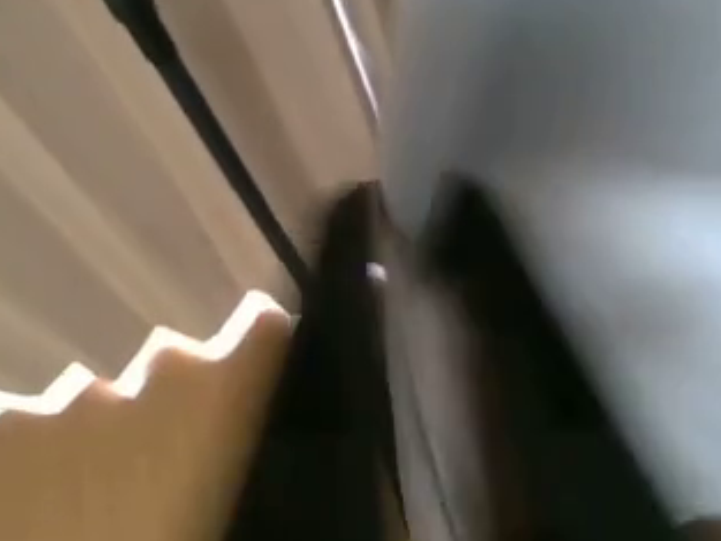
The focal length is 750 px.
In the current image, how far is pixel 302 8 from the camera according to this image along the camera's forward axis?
0.881m

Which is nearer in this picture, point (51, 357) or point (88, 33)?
point (88, 33)

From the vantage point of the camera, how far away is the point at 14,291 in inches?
46.09

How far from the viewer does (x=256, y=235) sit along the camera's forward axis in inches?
45.84

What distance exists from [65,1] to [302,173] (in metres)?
0.447

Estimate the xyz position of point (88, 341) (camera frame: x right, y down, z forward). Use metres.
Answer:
(-0.472, 0.124, 1.325)

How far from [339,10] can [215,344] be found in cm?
72.0

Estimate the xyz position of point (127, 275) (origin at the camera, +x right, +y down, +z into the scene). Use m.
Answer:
(-0.369, 0.006, 1.208)

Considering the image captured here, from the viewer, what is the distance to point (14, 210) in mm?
1056

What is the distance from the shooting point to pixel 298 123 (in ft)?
3.495

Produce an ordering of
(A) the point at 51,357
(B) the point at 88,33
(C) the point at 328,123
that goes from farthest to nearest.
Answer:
(A) the point at 51,357 → (C) the point at 328,123 → (B) the point at 88,33

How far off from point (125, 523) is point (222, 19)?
33.39 inches

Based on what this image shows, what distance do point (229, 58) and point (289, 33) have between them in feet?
0.285

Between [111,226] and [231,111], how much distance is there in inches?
9.93

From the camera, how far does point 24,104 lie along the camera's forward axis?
2.886 ft

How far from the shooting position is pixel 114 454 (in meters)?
1.350

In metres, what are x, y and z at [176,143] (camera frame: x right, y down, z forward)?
(-0.243, -0.169, 0.999)

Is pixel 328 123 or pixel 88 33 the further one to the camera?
pixel 328 123

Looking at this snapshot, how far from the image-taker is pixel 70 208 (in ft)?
3.466

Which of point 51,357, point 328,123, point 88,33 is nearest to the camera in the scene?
point 88,33

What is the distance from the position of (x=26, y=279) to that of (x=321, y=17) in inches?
24.67

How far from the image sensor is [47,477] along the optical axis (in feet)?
4.486
